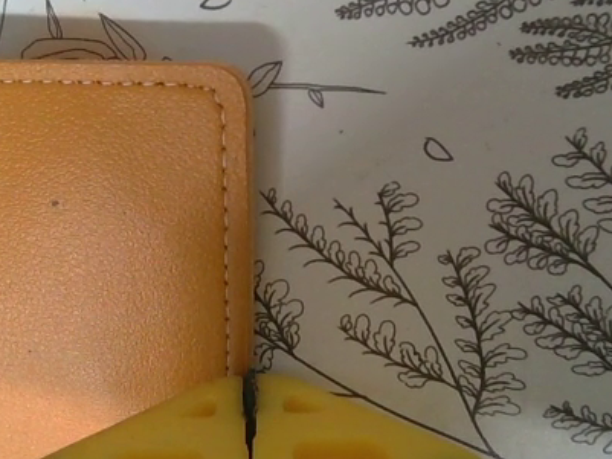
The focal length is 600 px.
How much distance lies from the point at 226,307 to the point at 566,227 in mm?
48

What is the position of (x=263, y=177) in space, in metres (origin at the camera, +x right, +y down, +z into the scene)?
(-0.006, -0.008, 0.086)

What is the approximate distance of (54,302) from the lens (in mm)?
94

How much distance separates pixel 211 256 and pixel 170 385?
24 millimetres

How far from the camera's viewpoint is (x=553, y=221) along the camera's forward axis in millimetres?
82

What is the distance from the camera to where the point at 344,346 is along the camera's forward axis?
0.305ft

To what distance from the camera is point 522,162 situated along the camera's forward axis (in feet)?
0.263

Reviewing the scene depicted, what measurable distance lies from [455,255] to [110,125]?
2.05 inches

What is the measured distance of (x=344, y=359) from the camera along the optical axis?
0.307ft

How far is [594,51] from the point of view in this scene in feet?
0.244

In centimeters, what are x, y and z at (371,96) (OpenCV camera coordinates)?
(0.9, -1.8, 8.0)

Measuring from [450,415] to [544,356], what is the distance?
1.6 cm

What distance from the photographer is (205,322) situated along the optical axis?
0.300 feet

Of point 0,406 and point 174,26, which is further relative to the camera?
point 0,406

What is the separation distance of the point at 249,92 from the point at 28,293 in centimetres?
4.9

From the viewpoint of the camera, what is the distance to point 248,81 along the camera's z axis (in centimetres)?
8.2

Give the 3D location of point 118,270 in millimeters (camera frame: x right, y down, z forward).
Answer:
(-29, 6, 90)

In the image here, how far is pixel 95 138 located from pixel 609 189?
7.0cm

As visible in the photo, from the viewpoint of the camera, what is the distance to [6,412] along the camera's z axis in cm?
10.2
